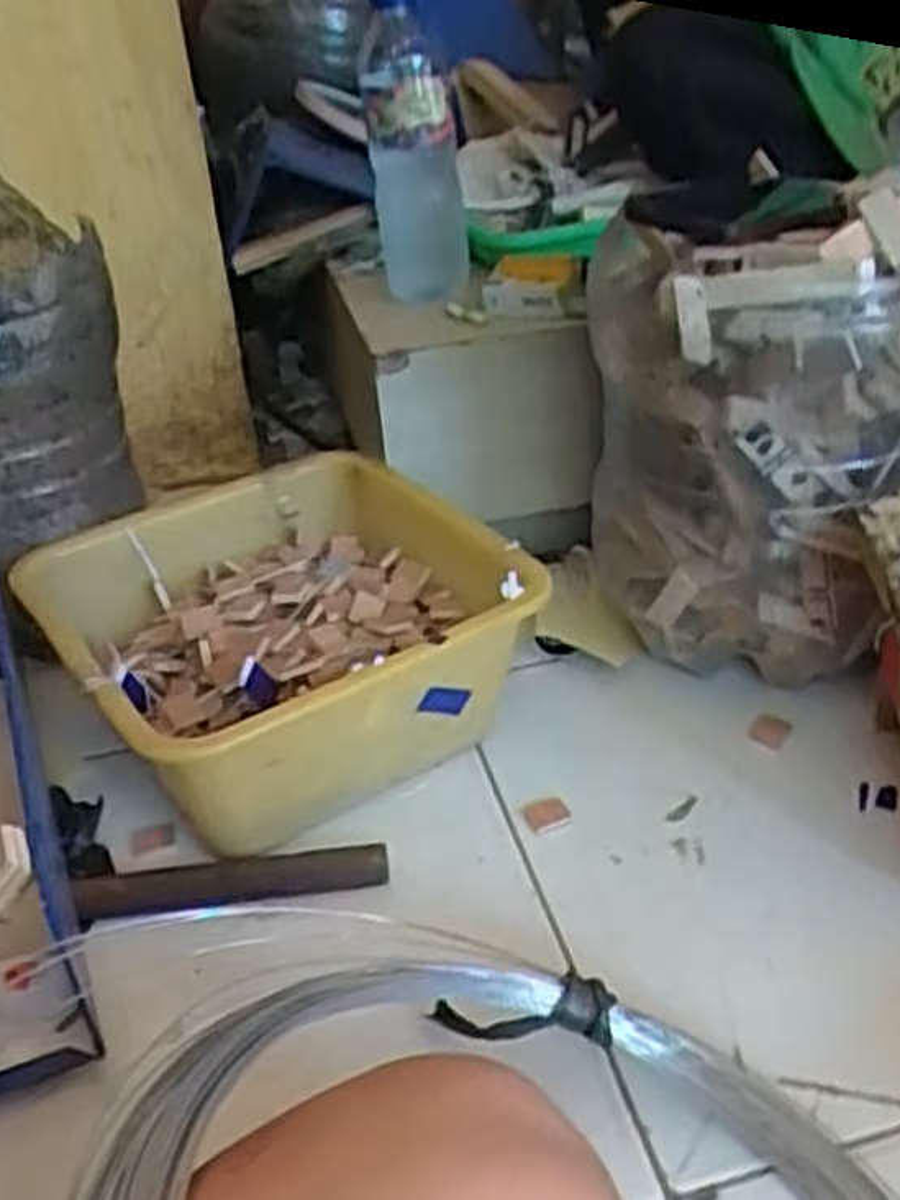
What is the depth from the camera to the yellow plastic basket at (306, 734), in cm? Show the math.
Edges: (126, 745), (517, 544)
Physical span parallel to the image plane ≈ 29.2 cm
Span in pixels = √((517 - 126)² + (745 - 544)²) = 440 px
Focal length ≈ 1170 px
Depth = focal length · physical span / span in pixels = 1170 · 29.2 / 440 = 77.6 cm
